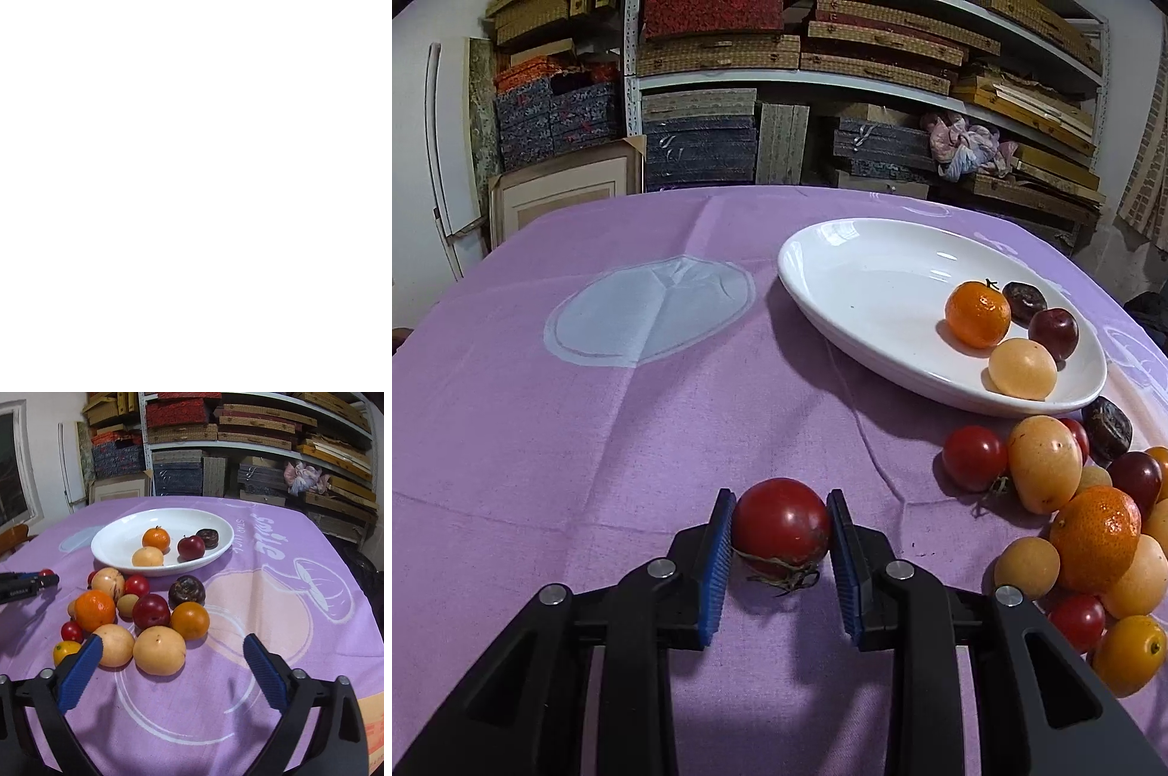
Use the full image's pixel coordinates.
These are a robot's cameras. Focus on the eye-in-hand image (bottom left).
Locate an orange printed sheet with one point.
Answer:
[379,723]

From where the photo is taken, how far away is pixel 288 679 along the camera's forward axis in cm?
6.2

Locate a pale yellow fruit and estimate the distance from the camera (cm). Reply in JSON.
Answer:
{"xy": [147, 556], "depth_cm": 24.1}

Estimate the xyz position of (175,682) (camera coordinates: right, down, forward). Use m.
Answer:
(-0.013, 0.088, 0.144)

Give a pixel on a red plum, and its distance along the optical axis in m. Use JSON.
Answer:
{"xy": [191, 547], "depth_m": 0.256}

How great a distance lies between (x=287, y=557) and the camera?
0.312 meters

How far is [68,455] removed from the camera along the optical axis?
1.004 meters

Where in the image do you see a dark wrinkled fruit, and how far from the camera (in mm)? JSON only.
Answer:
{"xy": [208, 537], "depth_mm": 298}

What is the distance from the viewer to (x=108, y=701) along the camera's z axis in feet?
0.407

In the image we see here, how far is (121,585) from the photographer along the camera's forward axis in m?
0.207

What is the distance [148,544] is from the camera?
0.280 m

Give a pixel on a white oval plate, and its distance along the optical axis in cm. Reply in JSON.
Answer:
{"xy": [116, 542], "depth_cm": 33.3}

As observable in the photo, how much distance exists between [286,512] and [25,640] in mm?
765

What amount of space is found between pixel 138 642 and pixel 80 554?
0.291 metres

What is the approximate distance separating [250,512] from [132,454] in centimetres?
131.8

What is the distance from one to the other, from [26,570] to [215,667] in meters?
0.449

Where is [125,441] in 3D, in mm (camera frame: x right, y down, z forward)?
(-588, -1378, 1254)

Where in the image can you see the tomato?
(46,572)

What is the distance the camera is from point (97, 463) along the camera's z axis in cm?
129.5

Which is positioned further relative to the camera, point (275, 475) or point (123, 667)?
point (275, 475)

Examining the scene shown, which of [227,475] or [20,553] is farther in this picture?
[227,475]

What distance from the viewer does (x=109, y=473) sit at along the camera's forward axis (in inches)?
53.25
